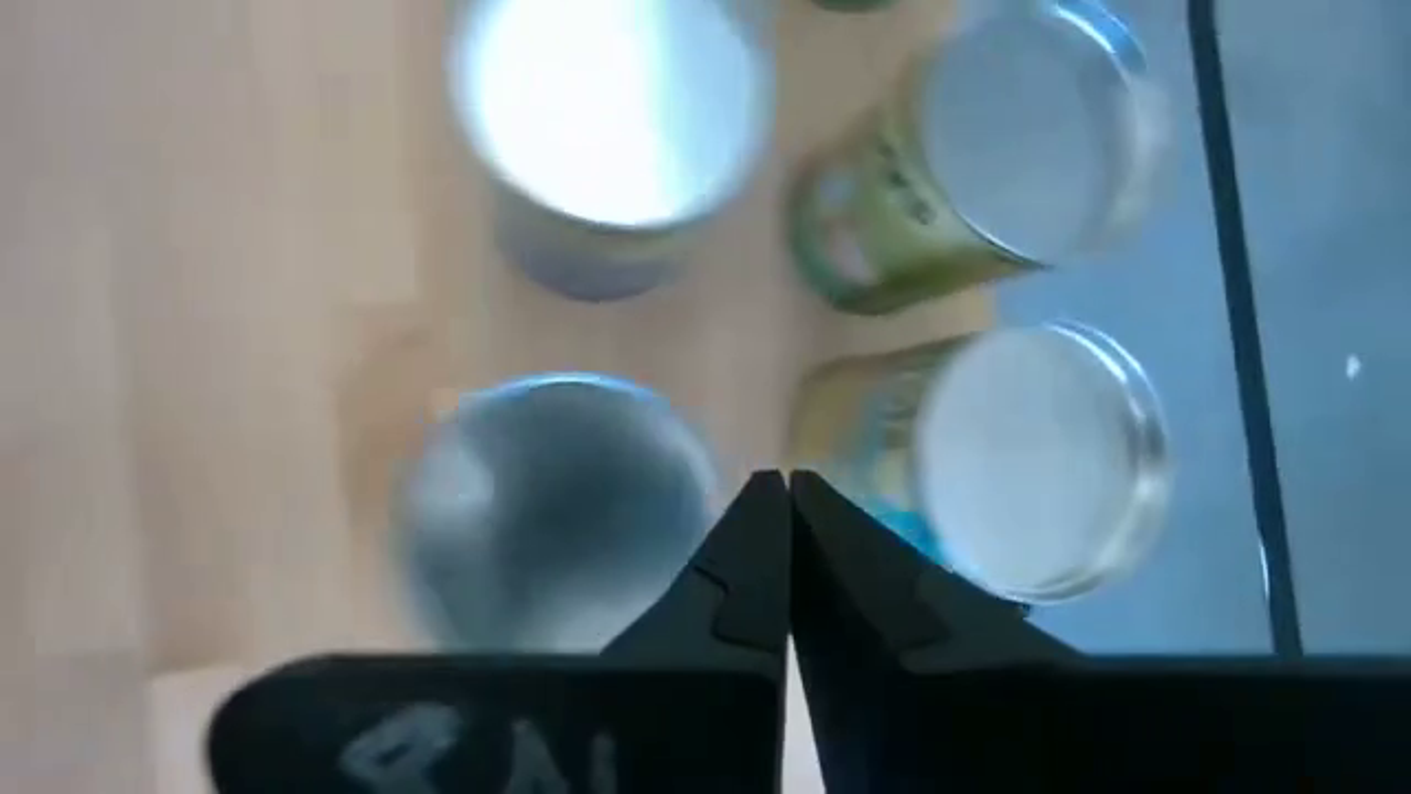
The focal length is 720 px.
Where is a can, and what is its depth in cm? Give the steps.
Pixel: (982, 184)
Endpoints: (933, 49), (1011, 273)
Apparent span = √((1011 - 933)² + (273 - 49)²) = 237 px
True span ≈ 5.7 cm
Depth = focal length · true span / apparent span = 720 · 5.7 / 237 = 17.3 cm
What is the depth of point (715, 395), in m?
0.251
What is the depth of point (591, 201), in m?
0.150
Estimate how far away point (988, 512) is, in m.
0.161
